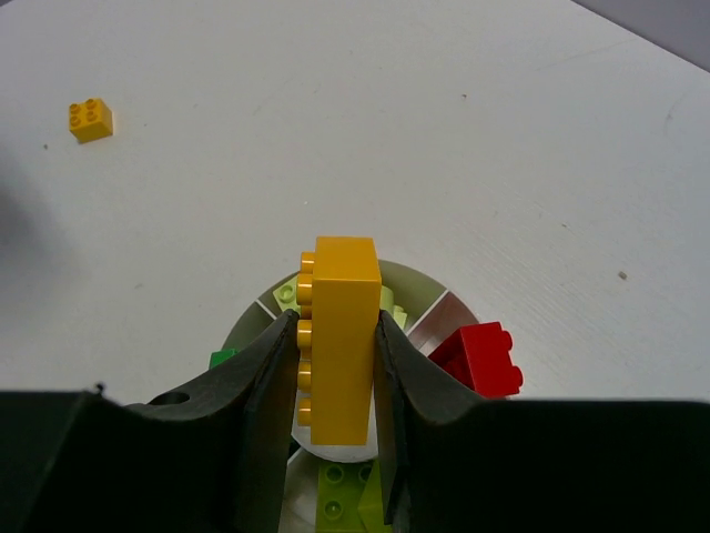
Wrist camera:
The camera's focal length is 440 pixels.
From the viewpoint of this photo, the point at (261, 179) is 38 cm away.
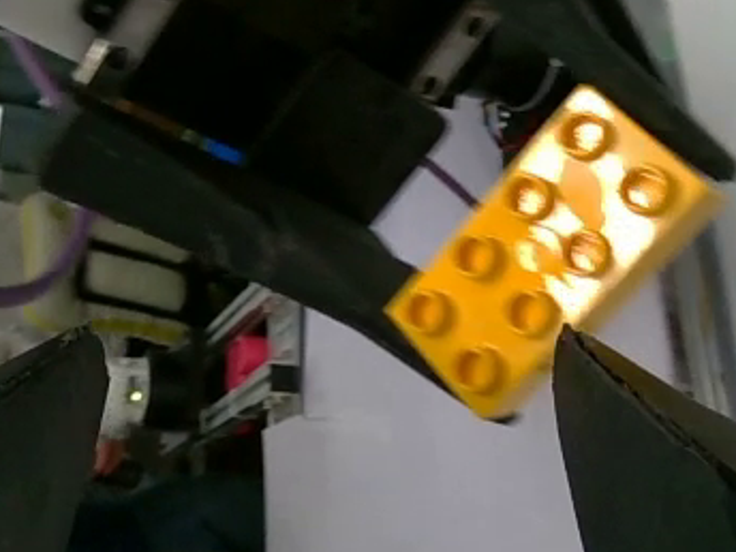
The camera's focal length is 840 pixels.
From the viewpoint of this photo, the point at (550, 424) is 49 cm away.
